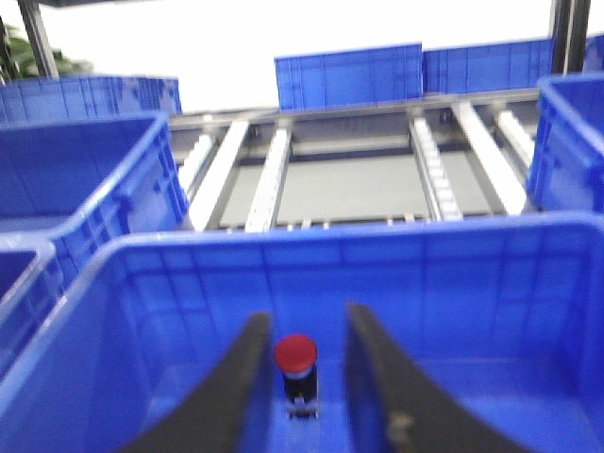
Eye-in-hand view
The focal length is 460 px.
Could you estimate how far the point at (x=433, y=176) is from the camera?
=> 80.8 cm
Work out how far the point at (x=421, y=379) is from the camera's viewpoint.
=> 8.0 cm
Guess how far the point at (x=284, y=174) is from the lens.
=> 93.7 cm
